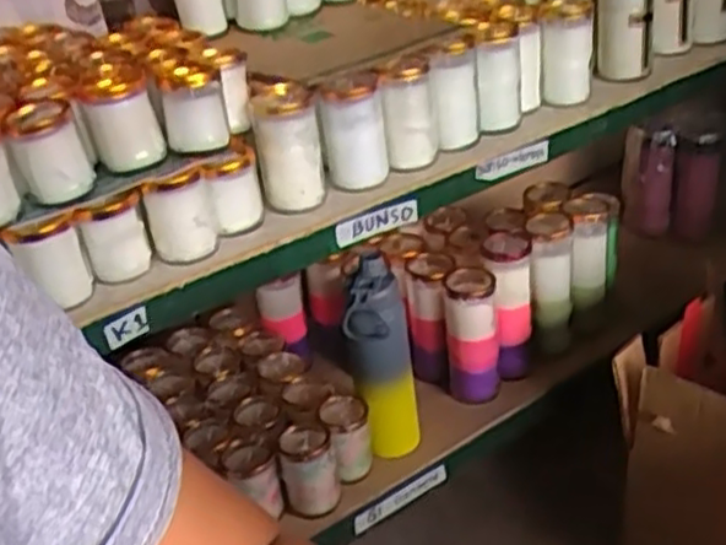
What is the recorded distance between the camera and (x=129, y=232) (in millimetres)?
792

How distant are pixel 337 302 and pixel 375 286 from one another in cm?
24.3

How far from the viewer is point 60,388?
0.257 metres

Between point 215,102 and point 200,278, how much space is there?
6.70 inches

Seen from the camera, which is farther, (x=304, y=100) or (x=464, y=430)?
(x=464, y=430)

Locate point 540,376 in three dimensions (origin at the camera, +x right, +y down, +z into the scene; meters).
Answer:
(0.264, 0.154, 1.247)

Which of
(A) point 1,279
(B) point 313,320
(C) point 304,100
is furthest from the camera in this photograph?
(B) point 313,320

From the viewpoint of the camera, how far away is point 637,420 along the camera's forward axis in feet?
3.430

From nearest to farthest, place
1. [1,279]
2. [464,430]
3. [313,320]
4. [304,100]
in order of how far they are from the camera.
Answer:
[1,279] < [304,100] < [464,430] < [313,320]

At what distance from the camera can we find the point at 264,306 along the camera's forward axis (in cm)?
130.8

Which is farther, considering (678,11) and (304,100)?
(678,11)

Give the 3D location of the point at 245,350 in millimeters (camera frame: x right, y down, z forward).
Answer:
(-176, 117, 1258)

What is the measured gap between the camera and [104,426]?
0.885 ft

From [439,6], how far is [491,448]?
684mm

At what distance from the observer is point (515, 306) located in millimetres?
1187

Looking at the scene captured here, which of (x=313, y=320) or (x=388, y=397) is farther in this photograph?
(x=313, y=320)

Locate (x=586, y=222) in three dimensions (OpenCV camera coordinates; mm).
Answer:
(332, -74, 1243)

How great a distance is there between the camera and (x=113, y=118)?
790 millimetres

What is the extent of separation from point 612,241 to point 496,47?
1.441 feet

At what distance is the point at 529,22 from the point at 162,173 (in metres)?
0.528

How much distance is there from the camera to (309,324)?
1376mm

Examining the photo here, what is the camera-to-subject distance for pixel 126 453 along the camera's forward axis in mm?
272

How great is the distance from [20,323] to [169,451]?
69 millimetres
